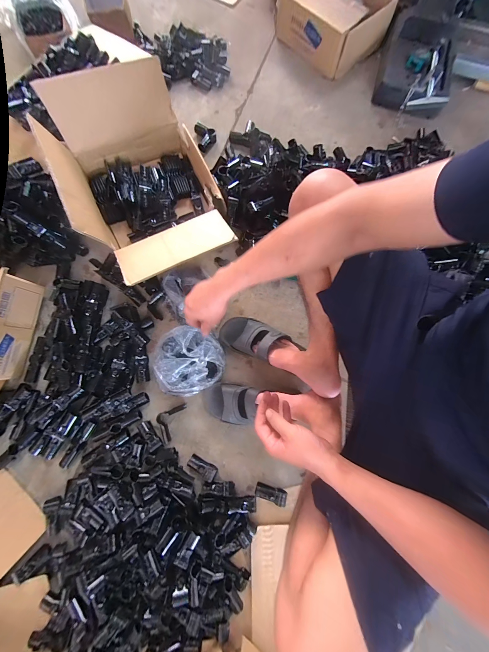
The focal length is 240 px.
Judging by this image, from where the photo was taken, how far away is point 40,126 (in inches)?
21.90

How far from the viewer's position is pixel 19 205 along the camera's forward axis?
2.268ft

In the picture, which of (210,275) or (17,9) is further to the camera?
(17,9)

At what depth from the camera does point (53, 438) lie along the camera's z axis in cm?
65.1

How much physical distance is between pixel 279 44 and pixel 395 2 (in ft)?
1.41

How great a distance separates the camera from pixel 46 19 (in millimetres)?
1008

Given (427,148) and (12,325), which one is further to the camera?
(427,148)

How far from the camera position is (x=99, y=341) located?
2.344 feet

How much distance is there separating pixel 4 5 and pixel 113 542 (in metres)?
2.11

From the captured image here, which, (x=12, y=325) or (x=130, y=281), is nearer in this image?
(x=130, y=281)

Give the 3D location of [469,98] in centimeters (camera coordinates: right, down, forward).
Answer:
(90.5, -91.4, 97.9)

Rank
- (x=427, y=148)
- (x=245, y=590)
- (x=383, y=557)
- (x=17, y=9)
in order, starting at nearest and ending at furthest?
(x=383, y=557), (x=245, y=590), (x=427, y=148), (x=17, y=9)

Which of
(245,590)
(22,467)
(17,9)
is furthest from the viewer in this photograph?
(17,9)

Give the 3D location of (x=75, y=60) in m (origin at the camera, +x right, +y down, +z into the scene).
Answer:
(-0.550, -0.863, 0.792)

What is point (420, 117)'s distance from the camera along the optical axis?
94.4 cm

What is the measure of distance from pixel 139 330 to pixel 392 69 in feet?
4.08

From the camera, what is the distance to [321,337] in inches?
21.99

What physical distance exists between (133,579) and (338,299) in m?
0.78

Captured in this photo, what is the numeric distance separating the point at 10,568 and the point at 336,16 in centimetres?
195.9

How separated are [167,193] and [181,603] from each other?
1.06 metres

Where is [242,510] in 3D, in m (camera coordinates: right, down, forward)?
(-0.004, 0.465, 0.612)

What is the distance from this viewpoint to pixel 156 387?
2.324 feet

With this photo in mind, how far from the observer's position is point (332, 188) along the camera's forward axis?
44.2 cm
